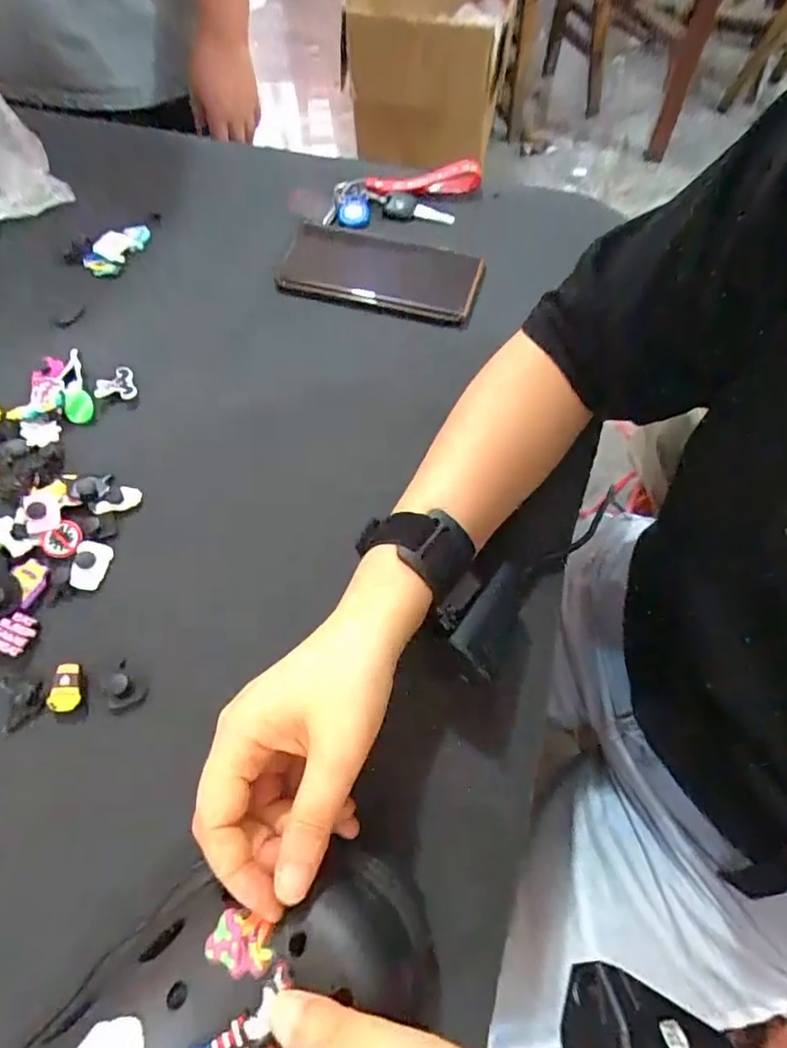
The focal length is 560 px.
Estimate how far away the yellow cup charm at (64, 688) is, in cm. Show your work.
Edge pixels: (64, 663), (64, 715)
Physical span ~ 3.0 cm
Span in pixels = 715 - 663 = 52 px
Depth = focal length * physical span / span in pixels = 560 * 3.0 / 52 = 32.3 cm
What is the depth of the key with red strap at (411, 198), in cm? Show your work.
Edge pixels: (323, 217), (480, 188)
Physical span ~ 14.0 cm
Span in pixels = sqrt((480 - 323)**2 + (217 - 188)**2) = 160 px
Depth = focal length * physical span / span in pixels = 560 * 14.0 / 160 = 49.0 cm
